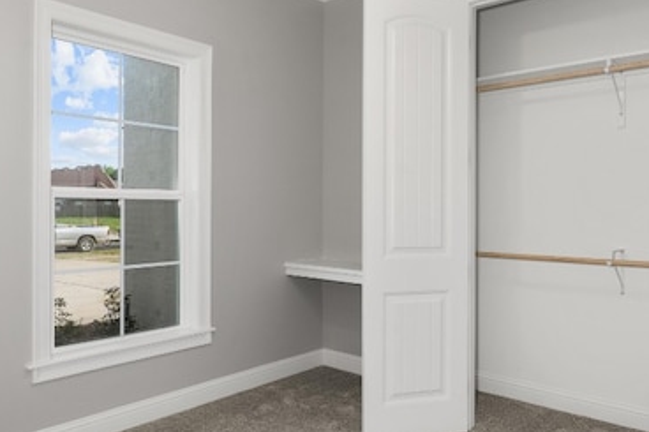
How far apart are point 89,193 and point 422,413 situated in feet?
6.89

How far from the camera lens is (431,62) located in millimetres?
2862

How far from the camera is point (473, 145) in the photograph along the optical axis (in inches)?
119

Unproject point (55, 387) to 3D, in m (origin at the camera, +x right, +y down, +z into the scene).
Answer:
(-1.32, 0.84, 2.87)

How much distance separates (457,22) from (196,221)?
191 centimetres

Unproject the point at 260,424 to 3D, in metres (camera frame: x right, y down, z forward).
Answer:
(-0.35, 1.14, 3.16)

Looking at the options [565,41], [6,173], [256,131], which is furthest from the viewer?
[256,131]

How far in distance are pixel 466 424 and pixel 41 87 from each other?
2723 mm

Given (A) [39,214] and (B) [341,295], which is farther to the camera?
(B) [341,295]

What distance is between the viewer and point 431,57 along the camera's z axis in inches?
113

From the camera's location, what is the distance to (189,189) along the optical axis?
350 centimetres

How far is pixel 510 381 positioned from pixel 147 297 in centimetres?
227

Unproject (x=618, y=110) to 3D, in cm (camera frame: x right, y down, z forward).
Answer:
(162, -59, 303)

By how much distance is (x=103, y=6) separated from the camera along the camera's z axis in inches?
118

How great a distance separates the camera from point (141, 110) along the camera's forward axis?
10.9 feet

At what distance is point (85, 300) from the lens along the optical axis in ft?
10.2

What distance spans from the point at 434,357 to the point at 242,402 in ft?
4.23

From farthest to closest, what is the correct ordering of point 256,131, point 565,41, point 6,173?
point 256,131 → point 565,41 → point 6,173

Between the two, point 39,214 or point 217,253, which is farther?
point 217,253

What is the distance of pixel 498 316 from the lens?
3.57 m

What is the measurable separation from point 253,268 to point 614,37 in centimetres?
261

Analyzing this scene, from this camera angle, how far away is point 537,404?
336 centimetres

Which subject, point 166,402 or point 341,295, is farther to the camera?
point 341,295
